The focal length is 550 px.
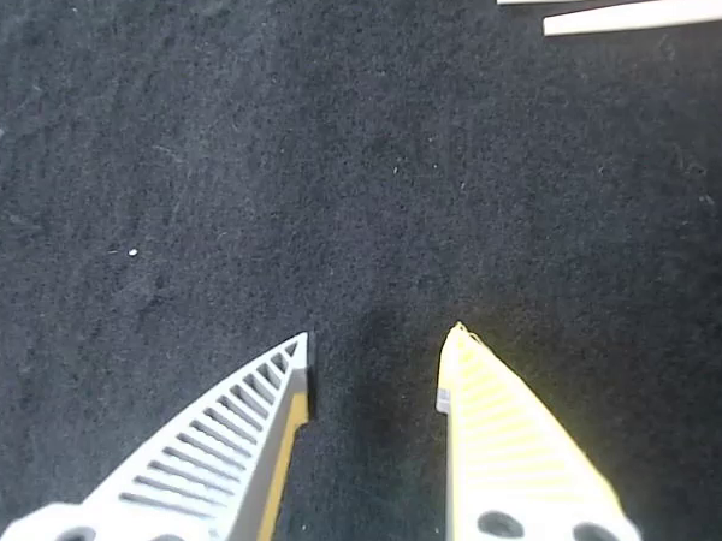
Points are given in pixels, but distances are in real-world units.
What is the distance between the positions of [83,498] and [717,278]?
0.568 ft

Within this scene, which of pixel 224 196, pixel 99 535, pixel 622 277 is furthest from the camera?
pixel 224 196

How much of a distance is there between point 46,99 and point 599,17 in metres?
0.160

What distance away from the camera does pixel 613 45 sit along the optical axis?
0.453ft

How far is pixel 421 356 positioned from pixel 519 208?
4.4 cm

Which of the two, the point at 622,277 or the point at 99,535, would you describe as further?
the point at 622,277

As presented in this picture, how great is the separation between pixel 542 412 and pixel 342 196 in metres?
0.077

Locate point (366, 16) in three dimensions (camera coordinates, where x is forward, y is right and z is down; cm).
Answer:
(15.0, 0.1, -7.0)

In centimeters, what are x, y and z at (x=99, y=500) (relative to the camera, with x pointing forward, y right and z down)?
(8.0, -3.9, 3.4)

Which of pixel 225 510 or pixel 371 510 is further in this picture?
pixel 371 510

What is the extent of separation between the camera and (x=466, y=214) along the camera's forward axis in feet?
0.461

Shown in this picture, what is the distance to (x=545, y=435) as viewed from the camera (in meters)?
0.091

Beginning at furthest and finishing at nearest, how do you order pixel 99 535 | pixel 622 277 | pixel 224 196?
pixel 224 196 > pixel 622 277 > pixel 99 535

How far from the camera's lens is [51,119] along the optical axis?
0.166m

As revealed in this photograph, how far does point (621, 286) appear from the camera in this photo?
0.435 ft

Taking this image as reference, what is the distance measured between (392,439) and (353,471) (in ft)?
0.043

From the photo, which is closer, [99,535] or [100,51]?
[99,535]

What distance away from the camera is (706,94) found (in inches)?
5.24

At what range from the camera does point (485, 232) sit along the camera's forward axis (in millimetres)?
139

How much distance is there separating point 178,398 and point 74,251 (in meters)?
0.055

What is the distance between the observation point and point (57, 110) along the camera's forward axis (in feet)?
0.544

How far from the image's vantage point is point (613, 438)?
130 mm

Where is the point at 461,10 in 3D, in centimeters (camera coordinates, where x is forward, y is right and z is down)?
(14.6, 2.6, -6.9)
